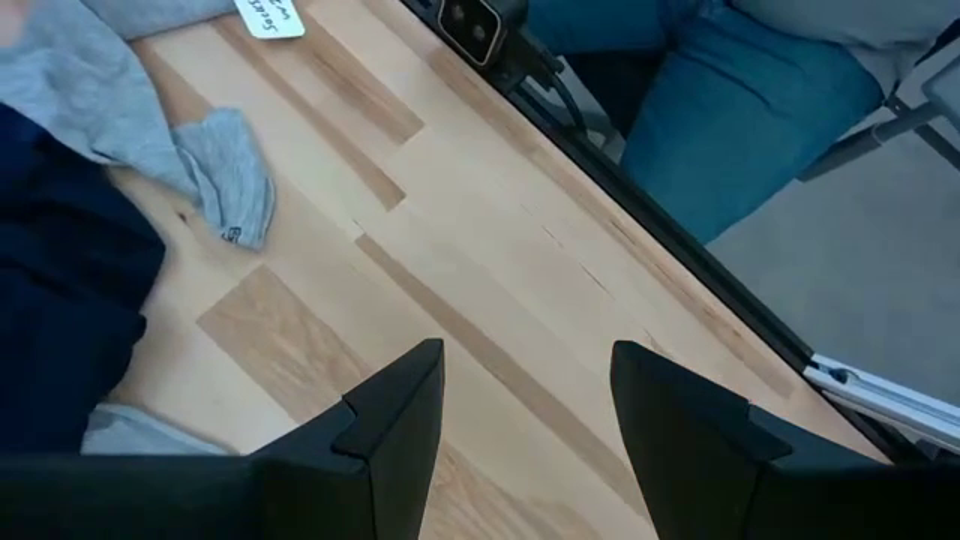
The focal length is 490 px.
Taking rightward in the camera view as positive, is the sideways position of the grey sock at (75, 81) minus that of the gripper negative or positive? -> negative
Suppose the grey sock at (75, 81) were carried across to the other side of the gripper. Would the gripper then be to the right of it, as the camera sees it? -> no
